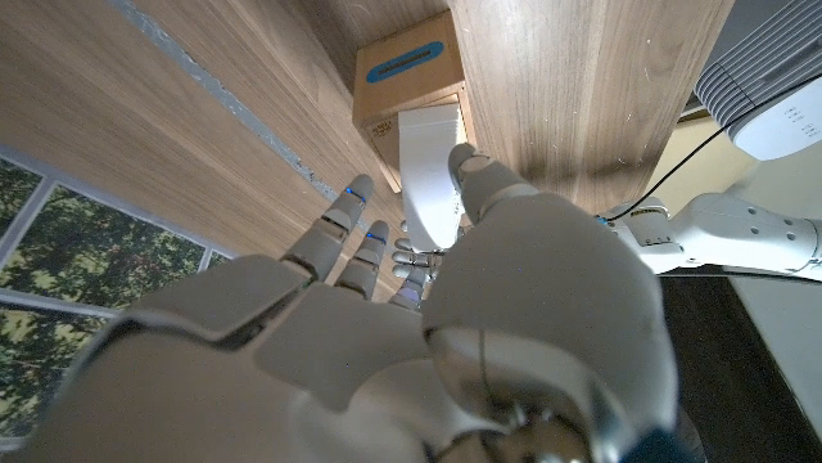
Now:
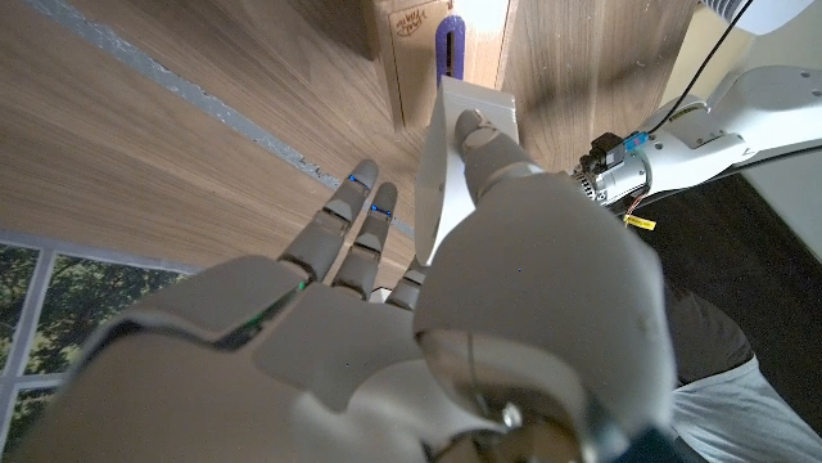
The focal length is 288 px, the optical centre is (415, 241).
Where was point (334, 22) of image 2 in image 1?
[346, 61]
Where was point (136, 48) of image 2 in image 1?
[172, 39]
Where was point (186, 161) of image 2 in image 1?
[194, 137]
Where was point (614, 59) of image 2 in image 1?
[597, 152]
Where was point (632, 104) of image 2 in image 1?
[614, 194]
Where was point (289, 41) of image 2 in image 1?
[304, 66]
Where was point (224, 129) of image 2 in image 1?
[233, 119]
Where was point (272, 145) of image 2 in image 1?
[274, 144]
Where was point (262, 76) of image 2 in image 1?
[276, 87]
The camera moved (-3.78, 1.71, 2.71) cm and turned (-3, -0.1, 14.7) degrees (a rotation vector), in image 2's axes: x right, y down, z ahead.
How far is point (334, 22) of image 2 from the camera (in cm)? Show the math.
Match in image 1: (346, 61)
Lens distortion: small, but non-square pixels can throw off triangulation
Estimated depth ≈ 23.7 cm
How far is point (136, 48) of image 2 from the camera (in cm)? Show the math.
Match in image 1: (172, 39)
Lens distortion: small, but non-square pixels can throw off triangulation
Estimated depth ≈ 21.4 cm
